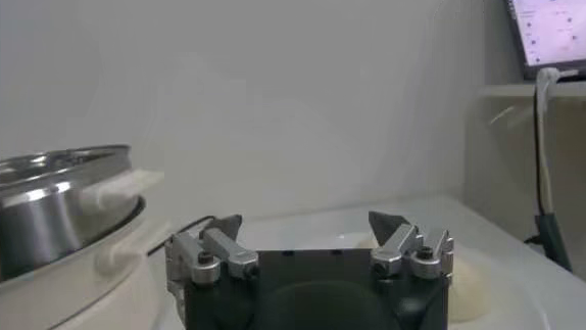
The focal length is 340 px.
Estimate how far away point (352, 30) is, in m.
0.726
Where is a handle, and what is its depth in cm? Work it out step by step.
Pixel: (109, 193)
Edges: (116, 176), (127, 202)
Size in the image = sqrt((127 - 116)^2 + (202 - 176)^2) = 28 px
Real size: about 2.9 cm
Distance = focal length * real size / size in the image = 340 * 2.9 / 28 = 35.2 cm
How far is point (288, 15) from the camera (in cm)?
70.4
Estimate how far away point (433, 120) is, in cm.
78.1
